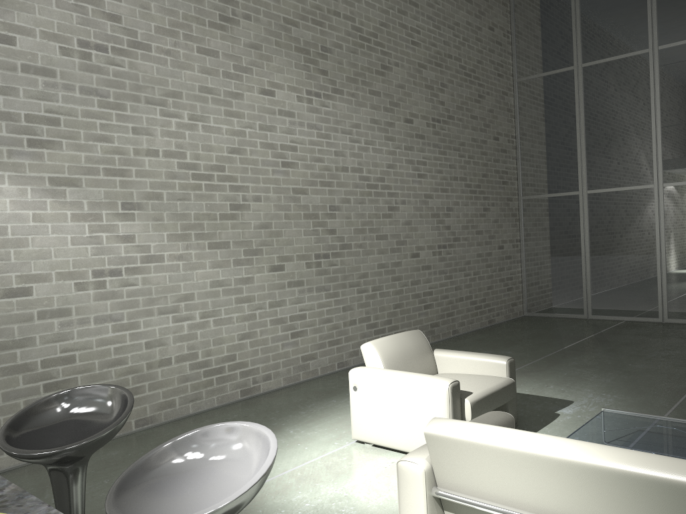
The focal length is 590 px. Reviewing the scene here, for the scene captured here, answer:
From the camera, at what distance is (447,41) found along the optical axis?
8.47 meters

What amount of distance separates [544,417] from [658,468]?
2876mm

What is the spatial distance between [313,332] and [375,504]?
125 inches

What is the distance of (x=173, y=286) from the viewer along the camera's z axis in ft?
16.6

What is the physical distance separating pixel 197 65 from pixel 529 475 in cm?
447

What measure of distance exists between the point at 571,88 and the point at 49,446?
9.34m

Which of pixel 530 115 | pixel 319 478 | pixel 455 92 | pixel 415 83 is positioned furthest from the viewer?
pixel 530 115

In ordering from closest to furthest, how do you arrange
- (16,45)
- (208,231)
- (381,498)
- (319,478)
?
(381,498)
(319,478)
(16,45)
(208,231)

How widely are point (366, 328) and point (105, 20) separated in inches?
163

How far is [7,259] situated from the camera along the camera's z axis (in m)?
4.08

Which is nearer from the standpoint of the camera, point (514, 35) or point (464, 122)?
point (464, 122)

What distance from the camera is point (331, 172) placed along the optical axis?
658 cm

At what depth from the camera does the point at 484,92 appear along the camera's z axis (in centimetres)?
928

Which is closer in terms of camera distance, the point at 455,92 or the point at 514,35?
the point at 455,92

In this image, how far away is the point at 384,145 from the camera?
24.0 ft

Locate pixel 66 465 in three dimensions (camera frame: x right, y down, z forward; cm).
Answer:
(-95, 72, 205)

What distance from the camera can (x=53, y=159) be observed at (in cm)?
433

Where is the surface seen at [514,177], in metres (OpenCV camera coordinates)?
(2.90, -1.35, 10.02)

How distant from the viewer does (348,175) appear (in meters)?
6.80

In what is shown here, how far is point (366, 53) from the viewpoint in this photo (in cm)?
708

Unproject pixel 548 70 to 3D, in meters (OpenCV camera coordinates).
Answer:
(3.33, -3.03, 9.64)

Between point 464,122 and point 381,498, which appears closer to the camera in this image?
point 381,498

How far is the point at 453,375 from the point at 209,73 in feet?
11.1
